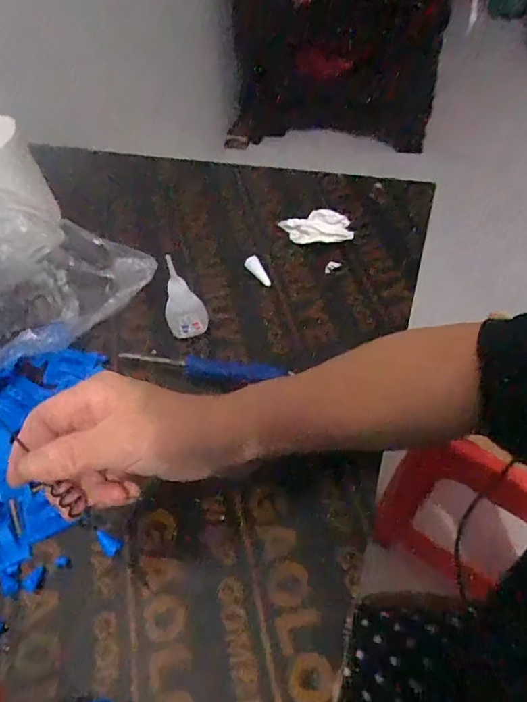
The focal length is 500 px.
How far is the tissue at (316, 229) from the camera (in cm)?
51.0
